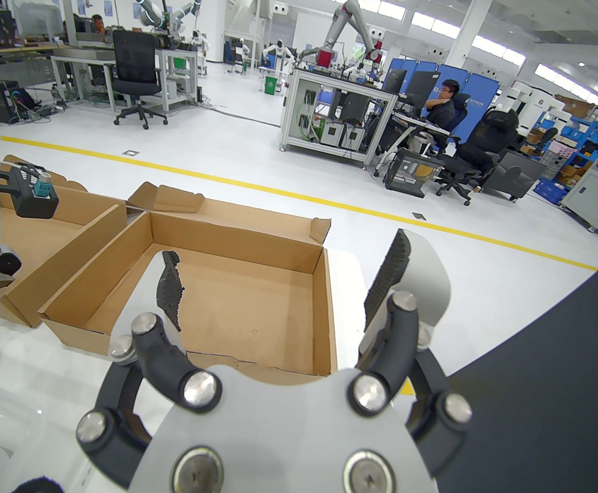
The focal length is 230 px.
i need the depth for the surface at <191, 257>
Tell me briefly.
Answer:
0.41 m or so.
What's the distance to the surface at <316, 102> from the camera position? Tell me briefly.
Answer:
2.49 m from the camera.
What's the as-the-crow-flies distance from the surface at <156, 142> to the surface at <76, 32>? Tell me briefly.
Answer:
Straight line: 2.38 m.
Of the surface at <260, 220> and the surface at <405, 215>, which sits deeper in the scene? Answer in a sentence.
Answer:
It would be the surface at <405, 215>.
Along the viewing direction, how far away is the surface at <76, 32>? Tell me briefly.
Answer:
Roughly 2.70 m from the viewpoint.
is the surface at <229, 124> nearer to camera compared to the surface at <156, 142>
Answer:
No
